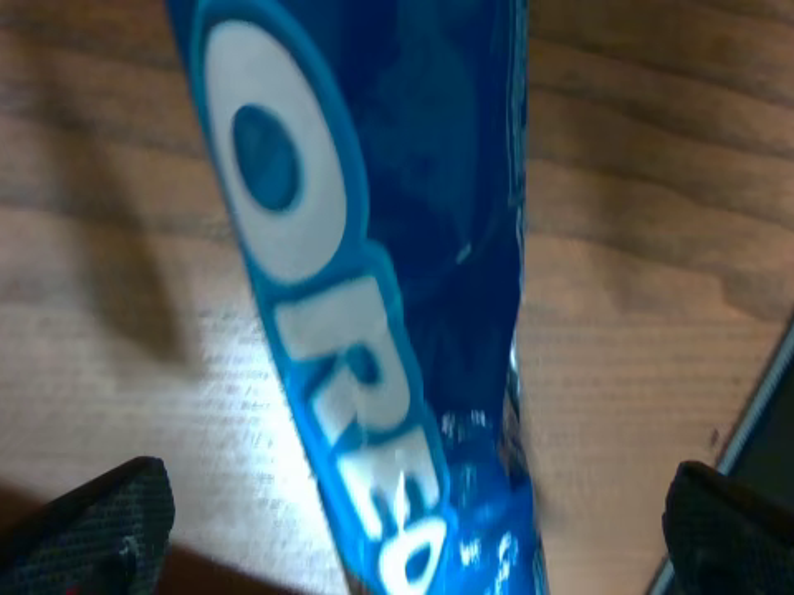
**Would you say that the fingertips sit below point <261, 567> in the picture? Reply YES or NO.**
NO

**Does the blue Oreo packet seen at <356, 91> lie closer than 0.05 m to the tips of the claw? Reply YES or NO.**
NO

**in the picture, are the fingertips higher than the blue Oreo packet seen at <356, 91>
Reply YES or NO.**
NO

